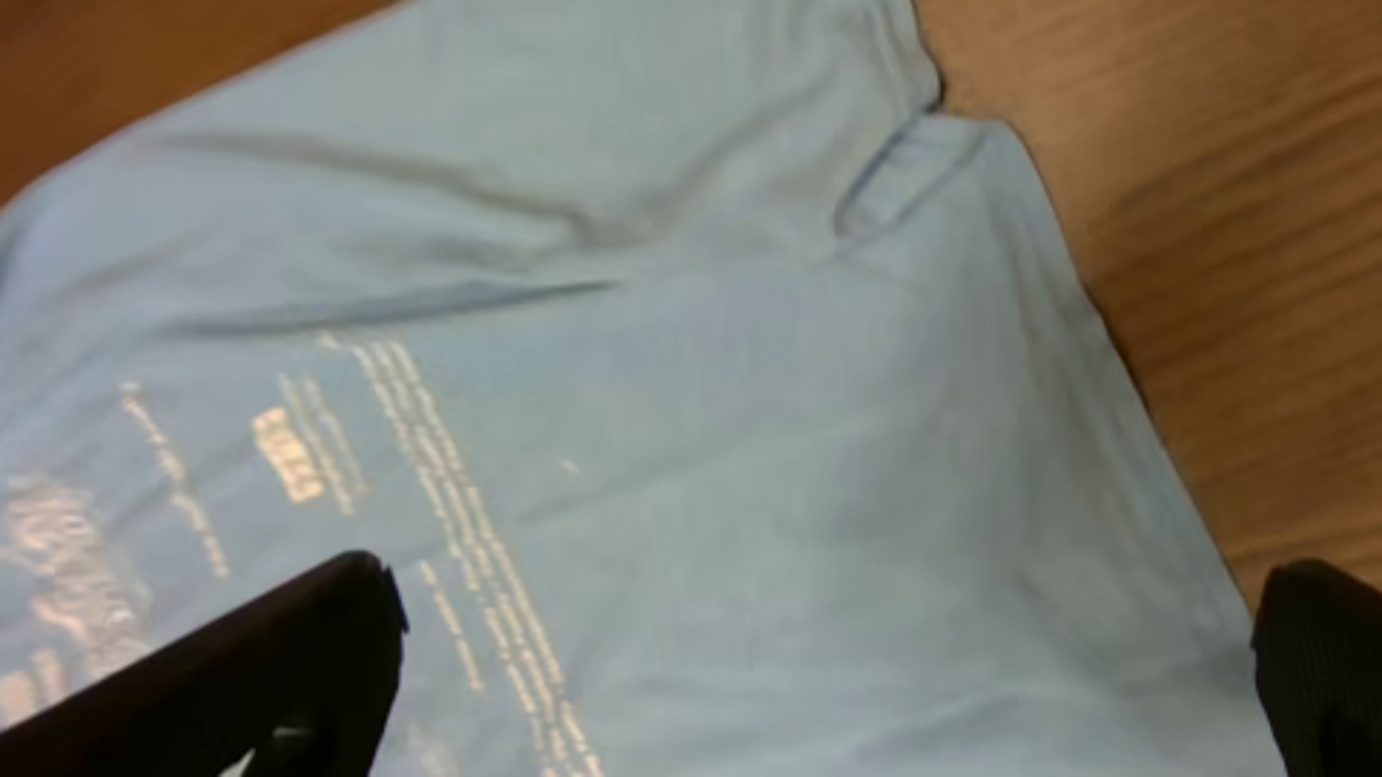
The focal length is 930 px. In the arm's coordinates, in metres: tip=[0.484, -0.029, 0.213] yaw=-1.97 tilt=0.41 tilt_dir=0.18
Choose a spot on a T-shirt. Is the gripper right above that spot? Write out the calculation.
T-shirt: pixel (557, 302)
Going straight down, the gripper lands at: (983, 319)
Offset right in the picture: about -0.157 m
Offset up in the picture: about -0.001 m
Picture right, in the arm's axes = (cos(yaw), sin(yaw)) = (cos(-1.97), sin(-1.97)) = (-0.389, -0.921)
Picture up, in the arm's axes = (-sin(yaw), cos(yaw)) = (0.921, -0.389)
Move = offset right * picture right + offset up * picture up = -0.157 * (-0.389, -0.921) + (-0.001) * (0.921, -0.389) = (0.060, 0.145) m
Goal = tip + move = (0.484, -0.029) + (0.060, 0.145) = (0.544, 0.116) m
Distance to move = sqrt(0.060^2 + 0.145^2) = 0.157 m
Lined up (within 0.02 m)? 0.157 >= 0.02, so no
